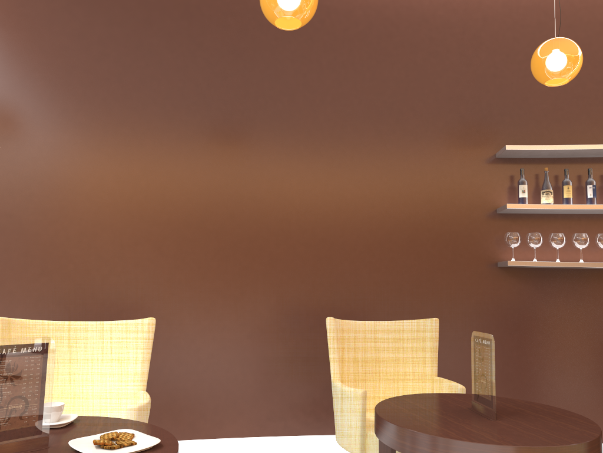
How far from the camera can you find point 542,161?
13.5 feet

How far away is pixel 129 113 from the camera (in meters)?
3.76

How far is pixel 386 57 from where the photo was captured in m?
4.24

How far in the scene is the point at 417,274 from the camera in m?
4.06

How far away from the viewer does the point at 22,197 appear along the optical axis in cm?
348

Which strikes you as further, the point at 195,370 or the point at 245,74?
the point at 245,74

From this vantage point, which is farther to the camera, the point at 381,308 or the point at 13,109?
the point at 381,308

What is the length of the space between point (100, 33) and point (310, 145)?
171 centimetres

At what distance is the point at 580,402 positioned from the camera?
12.8 feet

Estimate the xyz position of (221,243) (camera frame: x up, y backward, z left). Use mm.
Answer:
(-124, -3848, 588)

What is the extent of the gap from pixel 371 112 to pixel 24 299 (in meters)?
2.86

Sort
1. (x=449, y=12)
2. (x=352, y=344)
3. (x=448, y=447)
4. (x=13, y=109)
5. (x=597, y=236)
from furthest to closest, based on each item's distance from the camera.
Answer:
1. (x=449, y=12)
2. (x=597, y=236)
3. (x=13, y=109)
4. (x=352, y=344)
5. (x=448, y=447)

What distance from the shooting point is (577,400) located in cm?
389

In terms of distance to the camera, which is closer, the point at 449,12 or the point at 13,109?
the point at 13,109

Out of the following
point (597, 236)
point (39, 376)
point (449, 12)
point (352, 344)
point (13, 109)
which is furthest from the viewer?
point (449, 12)

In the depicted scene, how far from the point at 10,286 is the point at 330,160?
240 cm

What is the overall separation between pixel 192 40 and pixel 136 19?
42cm

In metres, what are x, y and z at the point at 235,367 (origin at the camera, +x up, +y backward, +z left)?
(-1.02, -3.78, 0.48)

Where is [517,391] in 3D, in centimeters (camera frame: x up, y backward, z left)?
(-125, -395, -164)

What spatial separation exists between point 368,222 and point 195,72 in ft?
5.71

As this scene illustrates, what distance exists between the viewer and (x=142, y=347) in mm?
2525

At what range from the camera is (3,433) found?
153 centimetres

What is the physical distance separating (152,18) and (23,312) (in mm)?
2269
